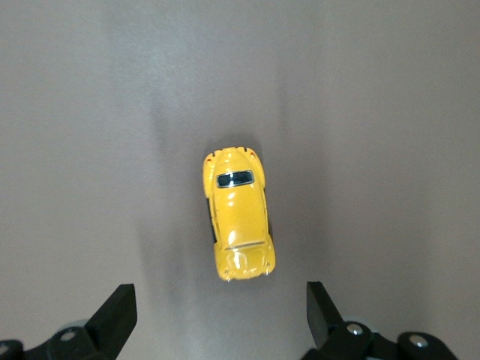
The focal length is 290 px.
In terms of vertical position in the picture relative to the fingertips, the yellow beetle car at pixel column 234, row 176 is further up.
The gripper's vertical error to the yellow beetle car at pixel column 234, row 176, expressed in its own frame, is 5.8 centimeters up.
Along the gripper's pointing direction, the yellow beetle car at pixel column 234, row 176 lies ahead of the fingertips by 4.7 centimeters.
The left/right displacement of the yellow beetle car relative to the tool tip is 0.6 centimeters right.
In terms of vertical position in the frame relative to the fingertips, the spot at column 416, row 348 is further down.
